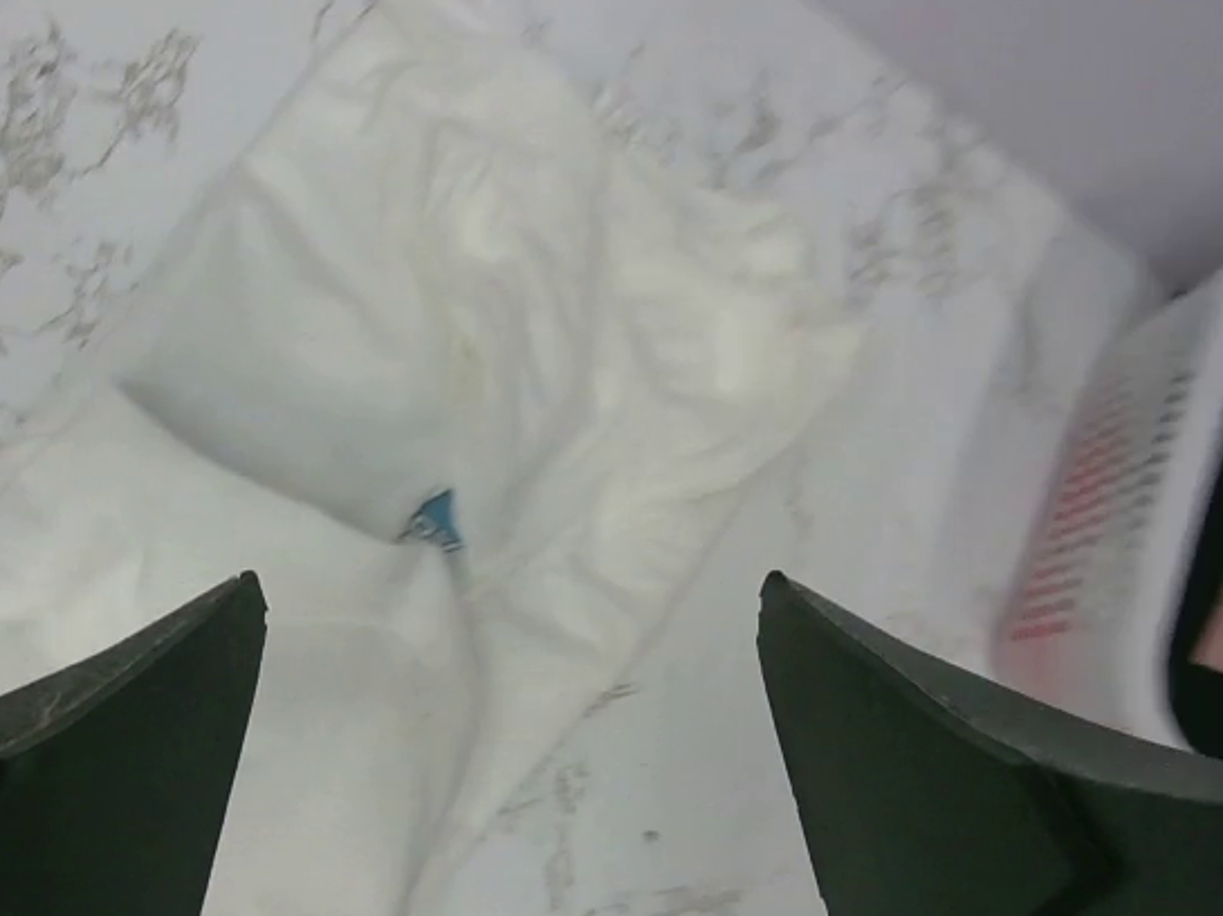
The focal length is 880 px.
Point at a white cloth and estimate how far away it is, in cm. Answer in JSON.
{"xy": [440, 286], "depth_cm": 36.0}
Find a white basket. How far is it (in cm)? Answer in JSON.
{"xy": [1084, 643], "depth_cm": 32.9}
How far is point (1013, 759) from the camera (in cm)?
7.4
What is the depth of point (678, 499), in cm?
37.2
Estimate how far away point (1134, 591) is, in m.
0.307
